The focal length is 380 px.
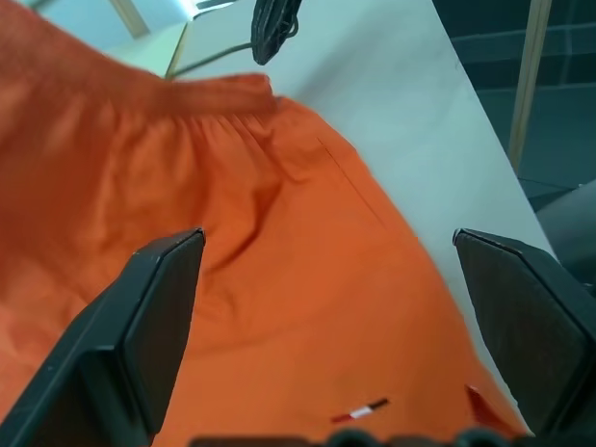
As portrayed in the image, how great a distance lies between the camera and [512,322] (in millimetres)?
79

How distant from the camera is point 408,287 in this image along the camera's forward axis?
248mm

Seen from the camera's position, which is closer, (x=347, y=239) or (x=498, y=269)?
(x=498, y=269)

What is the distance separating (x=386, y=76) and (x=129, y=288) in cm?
39.9

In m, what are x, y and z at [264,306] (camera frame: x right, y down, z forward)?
(-0.024, 0.059, 0.273)

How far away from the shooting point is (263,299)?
276 mm

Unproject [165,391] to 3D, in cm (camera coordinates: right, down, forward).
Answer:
(-2.6, 3.3, 7.4)

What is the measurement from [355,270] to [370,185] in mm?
75

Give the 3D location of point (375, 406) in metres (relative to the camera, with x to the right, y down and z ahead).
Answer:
(0.044, 0.104, 0.216)

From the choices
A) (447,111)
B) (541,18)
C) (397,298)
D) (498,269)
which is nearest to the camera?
(498,269)

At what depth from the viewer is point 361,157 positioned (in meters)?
0.340

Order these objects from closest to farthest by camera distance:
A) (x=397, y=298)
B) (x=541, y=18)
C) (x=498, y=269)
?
(x=498, y=269) → (x=397, y=298) → (x=541, y=18)

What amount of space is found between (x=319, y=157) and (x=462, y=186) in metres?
0.120

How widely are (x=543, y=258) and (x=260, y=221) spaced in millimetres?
254

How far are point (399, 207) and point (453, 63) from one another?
0.194m

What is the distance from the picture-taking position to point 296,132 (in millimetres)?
360

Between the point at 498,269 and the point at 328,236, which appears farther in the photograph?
the point at 328,236

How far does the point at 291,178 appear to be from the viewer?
0.336 metres

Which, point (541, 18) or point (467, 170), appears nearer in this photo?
point (467, 170)

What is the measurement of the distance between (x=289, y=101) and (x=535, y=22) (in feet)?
1.868

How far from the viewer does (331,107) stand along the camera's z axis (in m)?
0.399

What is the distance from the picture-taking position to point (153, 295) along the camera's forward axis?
0.069 m

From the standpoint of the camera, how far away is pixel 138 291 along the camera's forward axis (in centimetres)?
6.8
